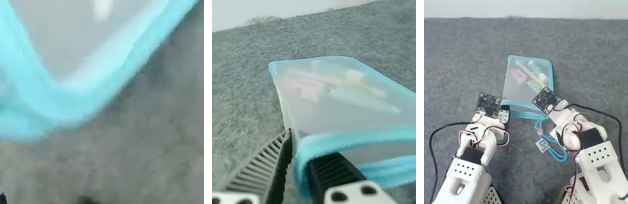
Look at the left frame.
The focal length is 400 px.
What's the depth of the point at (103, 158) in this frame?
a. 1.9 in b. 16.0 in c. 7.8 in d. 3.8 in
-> c
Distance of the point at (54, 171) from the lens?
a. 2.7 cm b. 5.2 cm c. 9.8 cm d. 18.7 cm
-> d
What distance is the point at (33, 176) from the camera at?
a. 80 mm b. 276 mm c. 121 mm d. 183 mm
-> d
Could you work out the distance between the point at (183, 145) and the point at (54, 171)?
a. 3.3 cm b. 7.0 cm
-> b
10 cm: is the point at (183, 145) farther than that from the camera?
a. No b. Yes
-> b
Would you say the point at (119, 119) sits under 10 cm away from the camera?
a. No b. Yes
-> a
